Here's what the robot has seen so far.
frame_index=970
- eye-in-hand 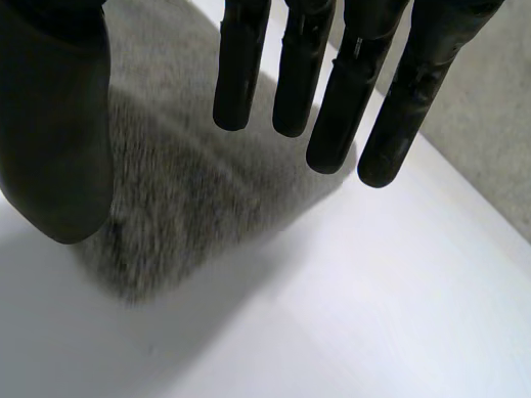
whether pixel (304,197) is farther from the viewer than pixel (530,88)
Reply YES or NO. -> NO.
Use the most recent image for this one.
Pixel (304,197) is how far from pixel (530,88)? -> 49.0 cm.
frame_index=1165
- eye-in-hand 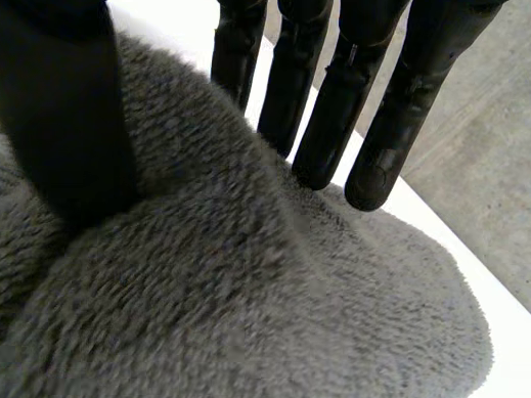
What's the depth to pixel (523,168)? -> 52.4 cm.
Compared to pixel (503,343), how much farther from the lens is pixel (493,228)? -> 16.9 cm.
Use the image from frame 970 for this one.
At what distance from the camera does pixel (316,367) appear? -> 17.6 cm.
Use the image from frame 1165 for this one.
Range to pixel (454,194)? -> 56.9 cm.
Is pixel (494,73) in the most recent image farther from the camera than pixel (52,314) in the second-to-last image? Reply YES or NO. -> YES.
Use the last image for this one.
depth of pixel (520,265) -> 52.9 cm.
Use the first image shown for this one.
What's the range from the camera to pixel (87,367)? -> 11.9 cm.
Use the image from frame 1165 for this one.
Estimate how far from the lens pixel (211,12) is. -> 57.5 cm.
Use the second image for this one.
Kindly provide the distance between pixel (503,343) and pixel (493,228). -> 21.0 cm.
